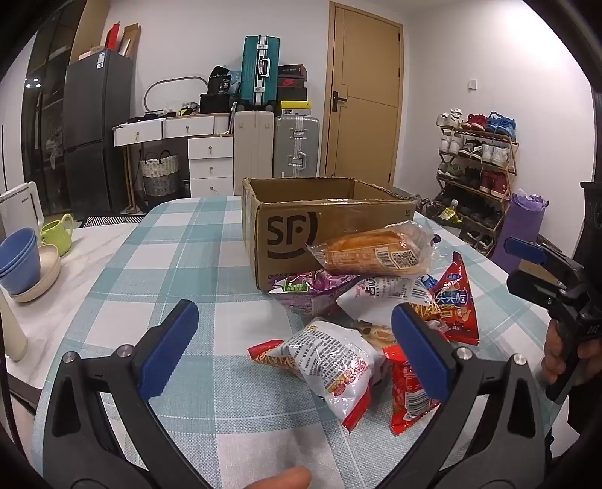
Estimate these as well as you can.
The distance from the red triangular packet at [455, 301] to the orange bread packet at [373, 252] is six inches.
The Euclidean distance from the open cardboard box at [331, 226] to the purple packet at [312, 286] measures three inches.
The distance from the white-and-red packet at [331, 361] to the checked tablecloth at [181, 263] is thirteen inches.
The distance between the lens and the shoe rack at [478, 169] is seventy-seven inches.
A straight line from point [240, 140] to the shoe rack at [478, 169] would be one hundred four inches long.
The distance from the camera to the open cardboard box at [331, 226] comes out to twelve inches.
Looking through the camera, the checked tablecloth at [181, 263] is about fifteen inches away.
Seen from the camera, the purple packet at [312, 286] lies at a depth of eleven inches.
